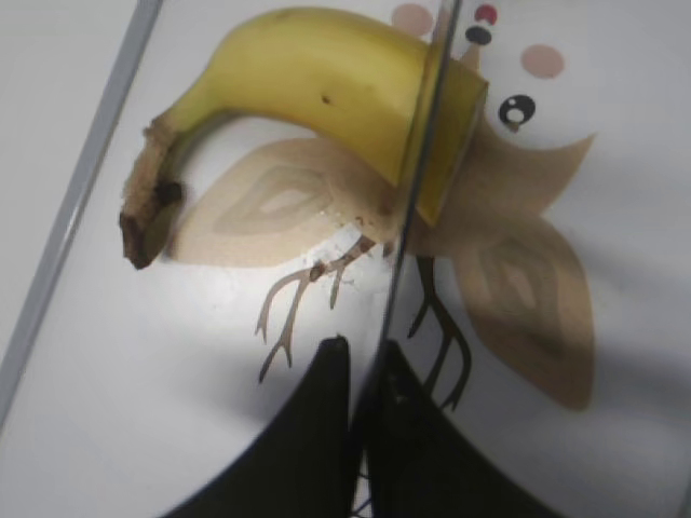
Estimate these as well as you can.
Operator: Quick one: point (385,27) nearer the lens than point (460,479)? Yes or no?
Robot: no
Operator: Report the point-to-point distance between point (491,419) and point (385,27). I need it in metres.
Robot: 0.121
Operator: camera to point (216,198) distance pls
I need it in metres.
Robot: 0.173
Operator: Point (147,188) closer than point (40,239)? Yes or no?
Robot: yes
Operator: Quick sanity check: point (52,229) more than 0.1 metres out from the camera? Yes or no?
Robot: yes
